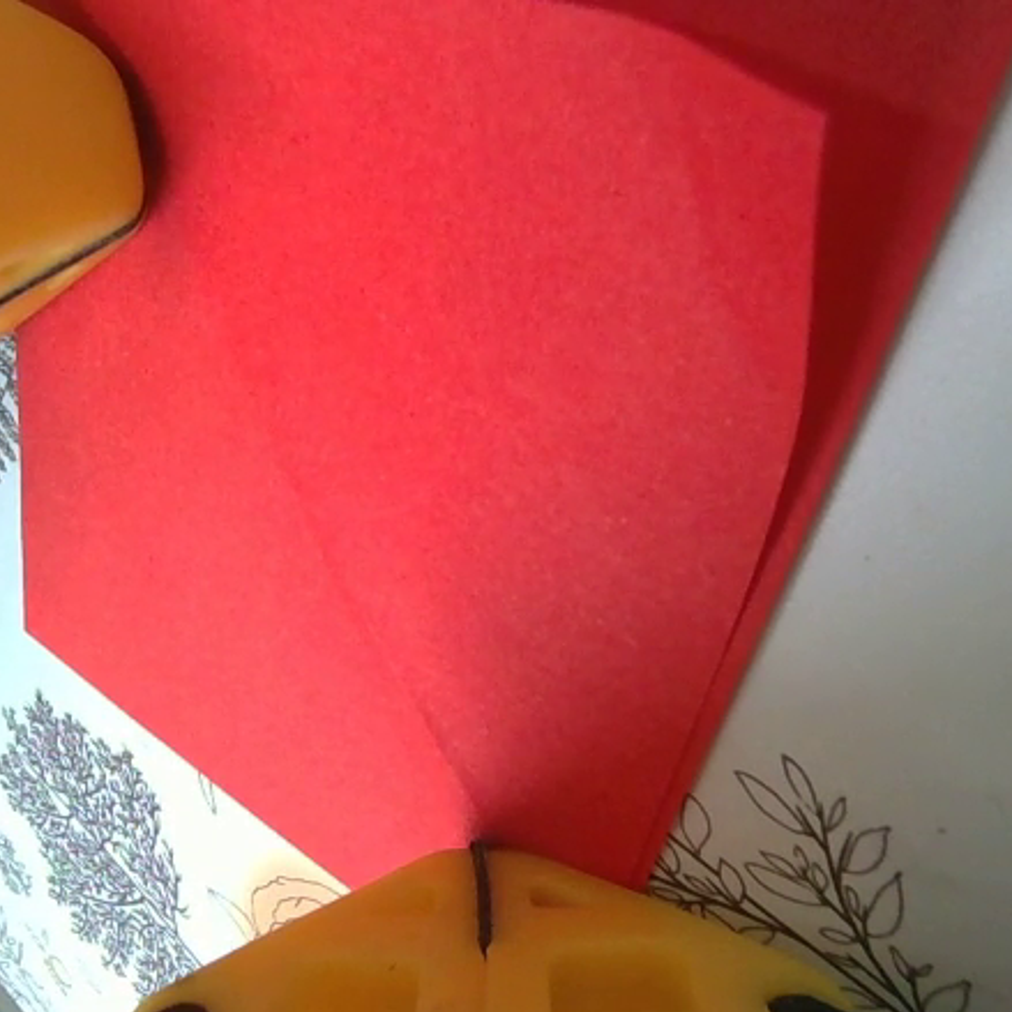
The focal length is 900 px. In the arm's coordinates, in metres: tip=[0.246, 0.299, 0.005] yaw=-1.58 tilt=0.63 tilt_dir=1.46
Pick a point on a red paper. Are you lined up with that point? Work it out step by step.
Red paper: at (411, 448)
Spot straight below the gripper: (493, 890)
Gap right in the picture ≈ -0.007 m
Gap up in the picture ≈ 0.047 m
Picture right, in the arm's axes = (cos(yaw), sin(yaw)) = (cos(-1.58), sin(-1.58)) = (-0.009, -1.000)
Picture up, in the arm's axes = (-sin(yaw), cos(yaw)) = (1.000, -0.009)
Move = gap right * picture right + gap up * picture up = -0.007 * (-0.009, -1.000) + 0.047 * (1.000, -0.009) = (0.047, 0.007) m
Goal = tip + move = (0.246, 0.299) + (0.047, 0.007) = (0.293, 0.306) m
Length of the move = sqrt(0.047^2 + 0.007^2) = 0.048 m
Lined up (within 0.02 m)? 0.048 >= 0.02, so no
